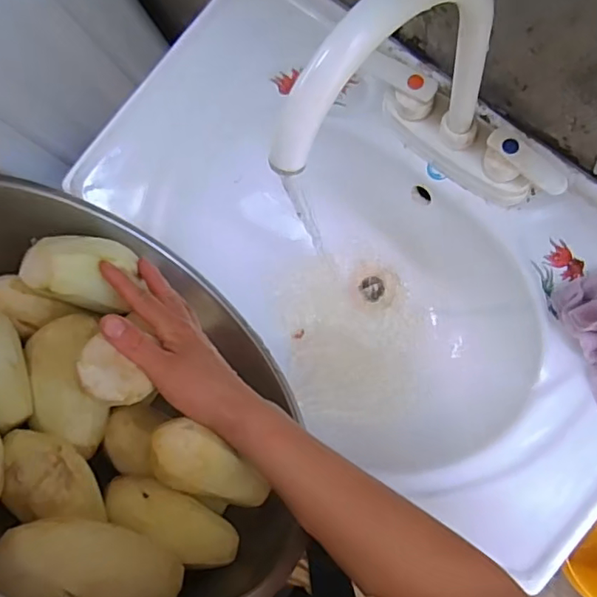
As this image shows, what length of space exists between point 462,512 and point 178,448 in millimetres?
271

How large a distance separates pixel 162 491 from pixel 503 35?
17.30 inches

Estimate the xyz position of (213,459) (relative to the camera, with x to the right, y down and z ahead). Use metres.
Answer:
(-0.060, 0.116, 0.407)

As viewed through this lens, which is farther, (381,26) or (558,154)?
(558,154)

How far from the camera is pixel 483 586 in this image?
32.1 cm

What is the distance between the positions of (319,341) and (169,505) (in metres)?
0.288

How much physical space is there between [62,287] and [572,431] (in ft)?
1.476

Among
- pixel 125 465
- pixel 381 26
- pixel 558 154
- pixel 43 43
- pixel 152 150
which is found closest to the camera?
pixel 381 26

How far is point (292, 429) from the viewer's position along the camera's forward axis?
15.57 inches

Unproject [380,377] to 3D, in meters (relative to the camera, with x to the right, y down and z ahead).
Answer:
(0.094, 0.090, 0.618)

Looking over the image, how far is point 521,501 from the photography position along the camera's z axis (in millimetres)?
482

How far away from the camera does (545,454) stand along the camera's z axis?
0.483m

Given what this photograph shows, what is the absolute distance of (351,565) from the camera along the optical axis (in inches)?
14.08

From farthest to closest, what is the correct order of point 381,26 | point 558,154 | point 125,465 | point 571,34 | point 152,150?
point 152,150 > point 558,154 > point 125,465 > point 571,34 > point 381,26

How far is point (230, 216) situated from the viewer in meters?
0.647

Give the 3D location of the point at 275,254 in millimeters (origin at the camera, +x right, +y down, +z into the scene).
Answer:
(-25, -52, 666)

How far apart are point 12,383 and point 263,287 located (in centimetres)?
31.0

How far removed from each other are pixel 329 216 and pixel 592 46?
0.349 m

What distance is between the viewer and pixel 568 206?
1.648ft

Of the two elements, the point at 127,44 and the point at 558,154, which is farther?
the point at 127,44

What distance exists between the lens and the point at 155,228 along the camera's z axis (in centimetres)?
60.8

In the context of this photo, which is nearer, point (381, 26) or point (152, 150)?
point (381, 26)

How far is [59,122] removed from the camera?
103.5 cm
